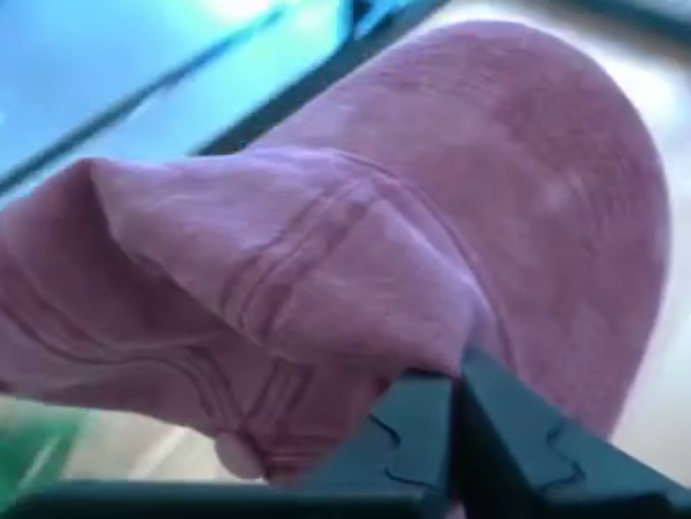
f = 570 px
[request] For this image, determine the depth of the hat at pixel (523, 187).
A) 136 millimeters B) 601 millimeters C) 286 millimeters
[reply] A
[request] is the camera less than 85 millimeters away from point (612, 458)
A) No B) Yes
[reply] B
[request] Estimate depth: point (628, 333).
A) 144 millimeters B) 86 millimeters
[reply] A
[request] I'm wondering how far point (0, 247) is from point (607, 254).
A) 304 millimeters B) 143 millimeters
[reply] B
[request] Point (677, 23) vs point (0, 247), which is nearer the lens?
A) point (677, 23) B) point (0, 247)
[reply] B
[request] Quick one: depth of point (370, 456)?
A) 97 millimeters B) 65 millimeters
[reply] B
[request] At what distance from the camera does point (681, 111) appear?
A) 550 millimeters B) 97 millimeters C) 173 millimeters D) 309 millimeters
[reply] A
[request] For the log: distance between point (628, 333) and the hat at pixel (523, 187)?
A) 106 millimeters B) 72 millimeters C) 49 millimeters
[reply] C
